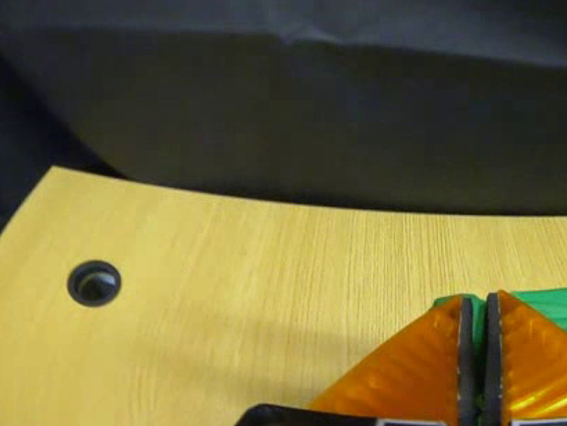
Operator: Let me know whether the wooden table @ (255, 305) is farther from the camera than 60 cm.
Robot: no
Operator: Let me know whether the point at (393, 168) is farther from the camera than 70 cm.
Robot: no
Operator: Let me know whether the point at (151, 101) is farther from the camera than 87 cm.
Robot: no
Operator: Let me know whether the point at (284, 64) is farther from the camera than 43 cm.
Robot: no
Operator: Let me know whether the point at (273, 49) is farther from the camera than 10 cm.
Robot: yes
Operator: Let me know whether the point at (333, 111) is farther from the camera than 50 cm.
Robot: no
